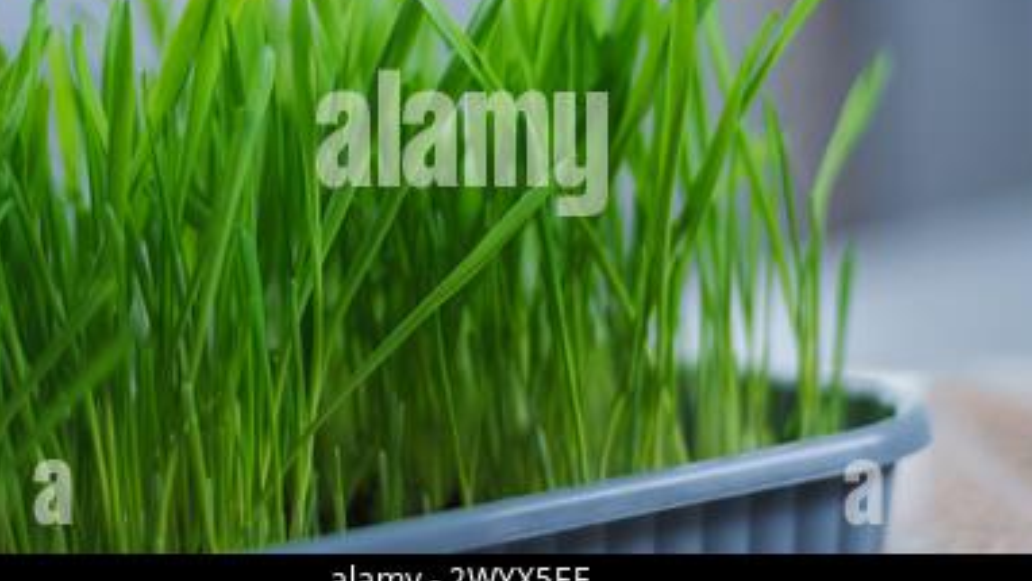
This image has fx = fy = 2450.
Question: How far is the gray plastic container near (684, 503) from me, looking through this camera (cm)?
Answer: roughly 44.4 centimeters

